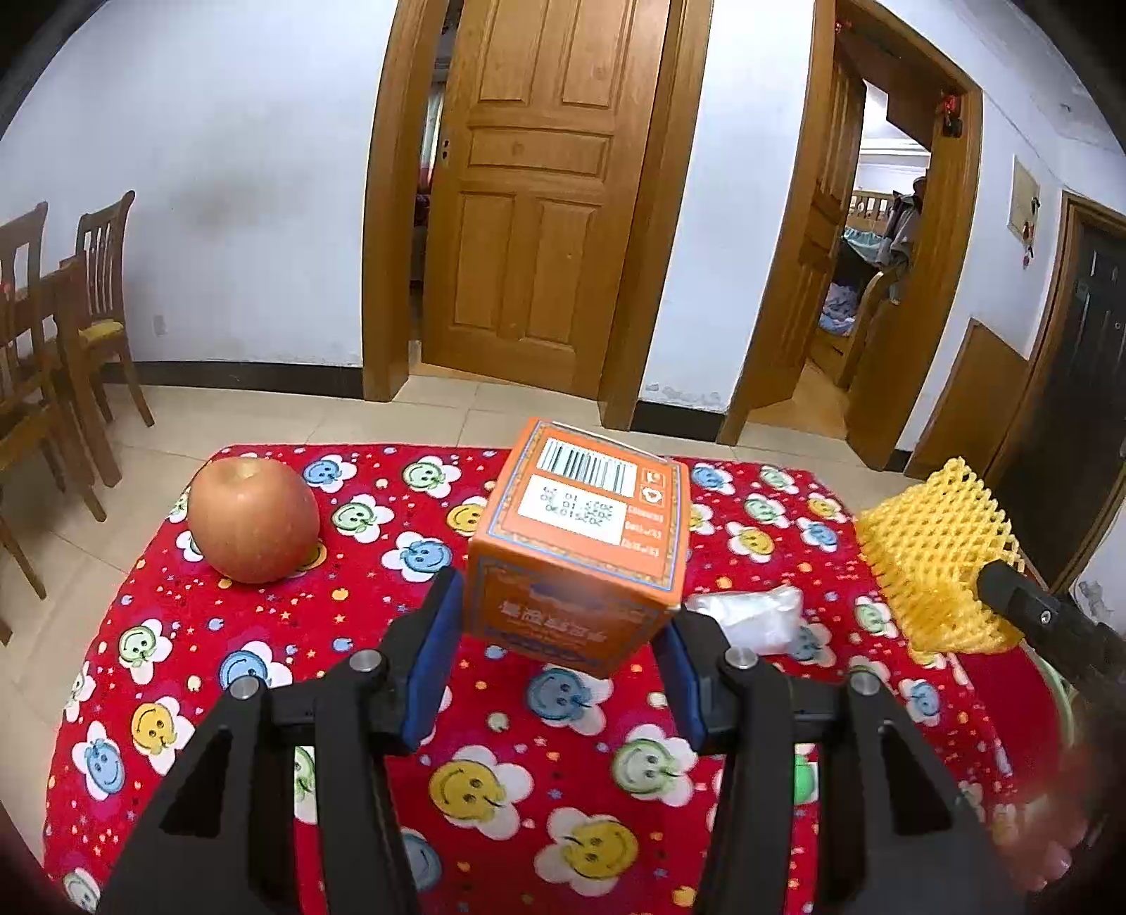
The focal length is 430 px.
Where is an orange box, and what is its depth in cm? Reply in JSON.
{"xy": [580, 541], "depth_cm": 8.5}
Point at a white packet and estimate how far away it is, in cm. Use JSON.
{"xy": [760, 621], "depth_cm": 18.8}
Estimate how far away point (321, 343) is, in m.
1.372
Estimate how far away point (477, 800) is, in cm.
12.6
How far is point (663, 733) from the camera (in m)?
0.160
